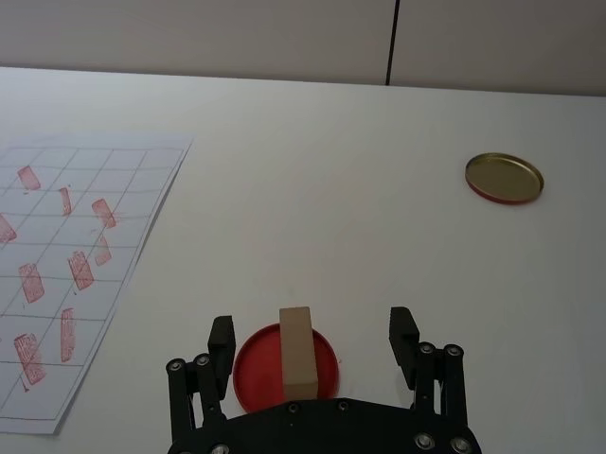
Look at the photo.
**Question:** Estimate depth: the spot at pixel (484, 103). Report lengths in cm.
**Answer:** 40.5 centimeters

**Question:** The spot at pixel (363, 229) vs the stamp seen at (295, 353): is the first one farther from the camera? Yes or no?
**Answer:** Yes

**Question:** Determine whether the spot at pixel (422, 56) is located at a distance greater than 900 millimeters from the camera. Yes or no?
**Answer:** No

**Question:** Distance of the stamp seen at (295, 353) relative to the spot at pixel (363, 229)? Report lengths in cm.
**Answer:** 13.5 centimeters

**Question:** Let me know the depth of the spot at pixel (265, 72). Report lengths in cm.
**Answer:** 46.6 centimeters

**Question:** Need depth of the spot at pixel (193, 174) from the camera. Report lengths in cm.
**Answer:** 35.9 centimeters

